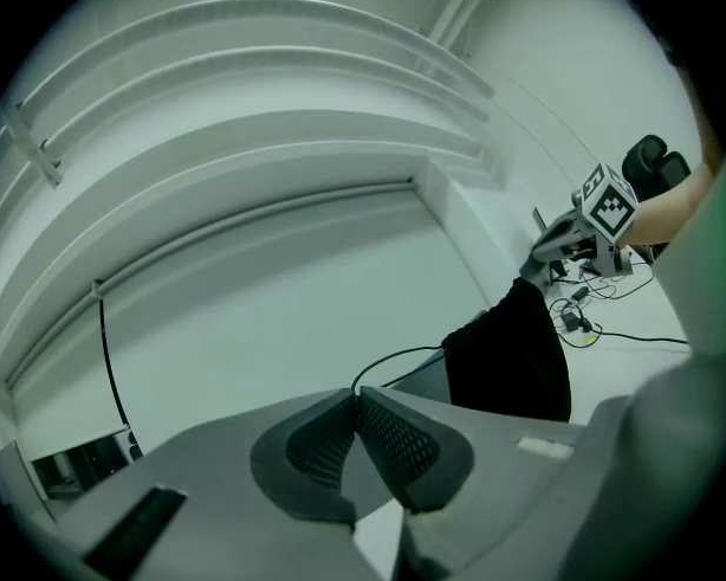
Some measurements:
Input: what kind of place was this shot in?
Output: It's an indoor room with pale walls and white rails or pipes running overhead.
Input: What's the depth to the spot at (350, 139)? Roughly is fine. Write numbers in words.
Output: seven hundred fifty millimetres
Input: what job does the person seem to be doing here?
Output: Handling a black cloth item with a gripper
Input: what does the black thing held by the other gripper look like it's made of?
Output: It looks like soft, dark fabric.
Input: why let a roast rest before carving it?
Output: Resting lets the juices settle back through the meat so less runs out when it's cut.
